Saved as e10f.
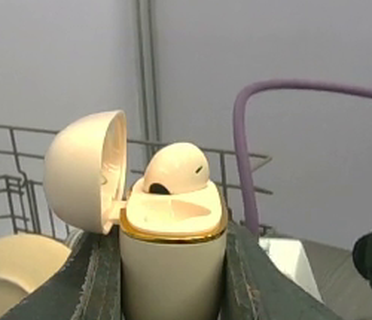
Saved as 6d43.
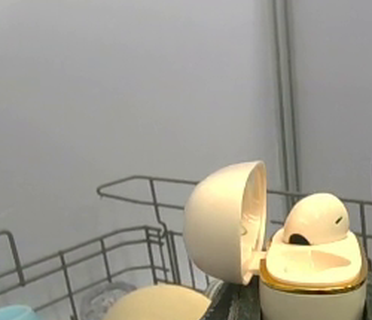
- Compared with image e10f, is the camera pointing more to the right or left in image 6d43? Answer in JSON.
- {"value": "left"}
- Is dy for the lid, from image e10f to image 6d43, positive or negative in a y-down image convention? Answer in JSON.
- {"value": "positive"}
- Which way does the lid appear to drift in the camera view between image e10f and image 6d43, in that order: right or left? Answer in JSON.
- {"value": "right"}
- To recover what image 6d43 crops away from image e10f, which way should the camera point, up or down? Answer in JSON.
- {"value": "down"}
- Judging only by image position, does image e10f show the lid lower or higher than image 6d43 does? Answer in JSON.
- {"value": "higher"}
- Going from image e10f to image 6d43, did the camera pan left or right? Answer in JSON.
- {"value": "left"}
